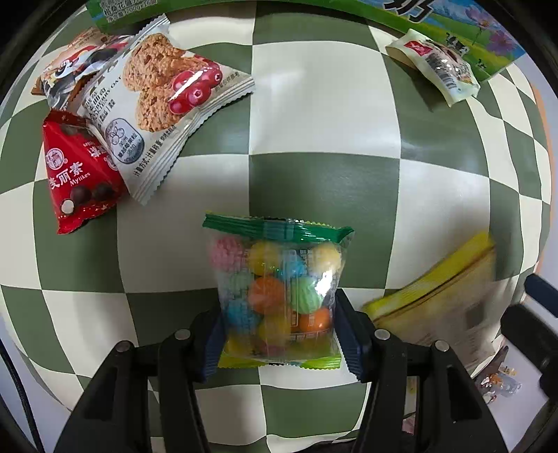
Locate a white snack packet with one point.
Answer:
[439,66]

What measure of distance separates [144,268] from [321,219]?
11.3 centimetres

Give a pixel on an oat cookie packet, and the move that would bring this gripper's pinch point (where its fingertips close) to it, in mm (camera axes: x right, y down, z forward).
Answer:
[164, 101], offset (-61, -106, -46)

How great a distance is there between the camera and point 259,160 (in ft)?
0.373

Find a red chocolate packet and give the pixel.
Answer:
(80, 171)

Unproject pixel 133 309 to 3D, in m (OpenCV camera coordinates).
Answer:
(-0.103, 0.051, 0.118)

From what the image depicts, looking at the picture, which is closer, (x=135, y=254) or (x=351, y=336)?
(x=351, y=336)

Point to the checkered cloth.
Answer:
[324,105]

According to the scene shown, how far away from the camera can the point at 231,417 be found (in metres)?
0.140

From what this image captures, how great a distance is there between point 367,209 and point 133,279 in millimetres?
153

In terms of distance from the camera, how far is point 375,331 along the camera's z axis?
7.5 cm

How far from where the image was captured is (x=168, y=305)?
122 millimetres

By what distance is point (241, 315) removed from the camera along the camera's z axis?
3.57 inches

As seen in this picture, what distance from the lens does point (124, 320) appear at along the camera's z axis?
0.384 ft

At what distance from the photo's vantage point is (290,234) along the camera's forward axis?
88 mm

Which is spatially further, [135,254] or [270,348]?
[135,254]

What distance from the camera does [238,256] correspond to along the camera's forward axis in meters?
0.089

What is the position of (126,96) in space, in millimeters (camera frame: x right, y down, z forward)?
(-86, -78, 76)

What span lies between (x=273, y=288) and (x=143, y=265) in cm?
8.8

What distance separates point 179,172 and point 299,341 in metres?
0.111

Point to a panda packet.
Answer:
[70, 73]
